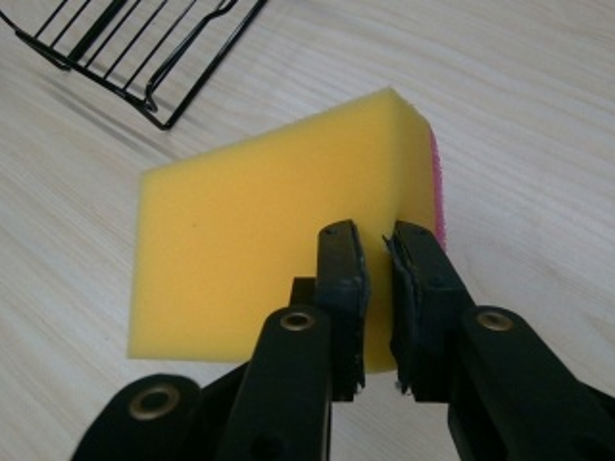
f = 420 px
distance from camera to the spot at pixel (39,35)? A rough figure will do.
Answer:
That's 33 cm.
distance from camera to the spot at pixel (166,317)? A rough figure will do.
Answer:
That's 17 cm.
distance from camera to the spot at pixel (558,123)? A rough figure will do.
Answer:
That's 23 cm.
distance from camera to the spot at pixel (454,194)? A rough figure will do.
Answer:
That's 24 cm.
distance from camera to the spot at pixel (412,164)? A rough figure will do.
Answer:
That's 12 cm.
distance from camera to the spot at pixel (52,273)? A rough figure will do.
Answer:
That's 28 cm.
